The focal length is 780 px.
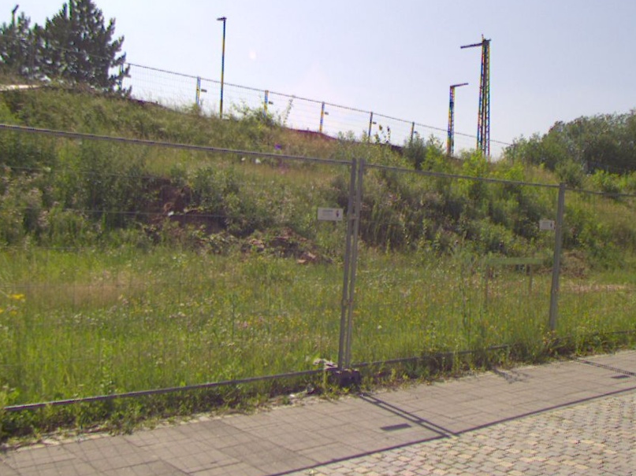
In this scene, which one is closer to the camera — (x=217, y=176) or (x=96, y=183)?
(x=96, y=183)

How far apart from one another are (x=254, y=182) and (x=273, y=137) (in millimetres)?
10286

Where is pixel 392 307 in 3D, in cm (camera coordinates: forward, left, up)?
(1001, -94, -85)

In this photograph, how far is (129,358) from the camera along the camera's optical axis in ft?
21.1

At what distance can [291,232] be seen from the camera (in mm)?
18133

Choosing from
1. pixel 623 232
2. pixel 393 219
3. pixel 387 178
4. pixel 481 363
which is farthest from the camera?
pixel 623 232

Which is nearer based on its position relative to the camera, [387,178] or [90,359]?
[90,359]

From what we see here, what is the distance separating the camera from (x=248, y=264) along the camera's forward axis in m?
14.3

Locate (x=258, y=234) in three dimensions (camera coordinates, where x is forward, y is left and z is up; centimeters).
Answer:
(1787, 136, 8)

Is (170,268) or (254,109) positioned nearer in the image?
(170,268)

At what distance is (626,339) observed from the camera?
10.3 m

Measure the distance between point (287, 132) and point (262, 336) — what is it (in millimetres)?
25148

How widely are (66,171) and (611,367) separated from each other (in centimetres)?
1137

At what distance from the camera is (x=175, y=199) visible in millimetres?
18923

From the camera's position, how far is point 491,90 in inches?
2573

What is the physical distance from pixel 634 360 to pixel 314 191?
13934 millimetres

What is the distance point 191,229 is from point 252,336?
10.9m

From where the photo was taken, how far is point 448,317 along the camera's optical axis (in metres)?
9.14

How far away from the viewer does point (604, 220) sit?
3240 cm

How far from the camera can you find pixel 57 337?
6.99m

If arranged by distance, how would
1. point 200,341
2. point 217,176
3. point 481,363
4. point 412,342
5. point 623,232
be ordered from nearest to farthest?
point 200,341 → point 412,342 → point 481,363 → point 217,176 → point 623,232

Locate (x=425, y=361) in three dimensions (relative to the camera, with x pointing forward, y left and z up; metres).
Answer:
(7.85, -1.07, -1.19)

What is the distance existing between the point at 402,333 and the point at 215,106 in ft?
85.4
